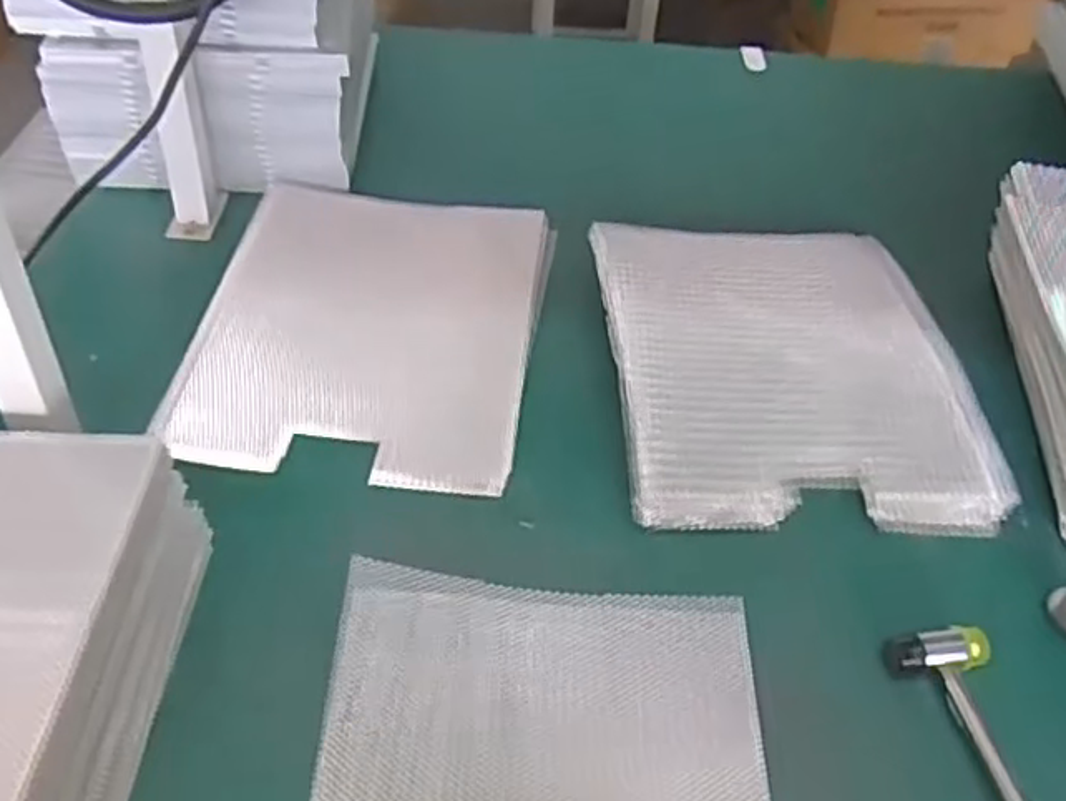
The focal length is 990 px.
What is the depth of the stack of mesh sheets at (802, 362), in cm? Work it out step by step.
Edge pixels: (626, 453), (1005, 456)
Physical size ≈ 30.2 cm
Size in the image = √((1005 − 626)² + (456 − 453)²) = 379 px
Depth = focal length × physical size / size in the image = 990 × 30.2 / 379 = 78.9 cm
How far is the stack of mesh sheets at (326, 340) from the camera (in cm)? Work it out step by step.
Edge pixels: (153, 413), (513, 456)
Physical size ≈ 29.2 cm
Size in the image = √((513 − 153)² + (456 − 413)²) = 363 px
Depth = focal length × physical size / size in the image = 990 × 29.2 / 363 = 79.6 cm
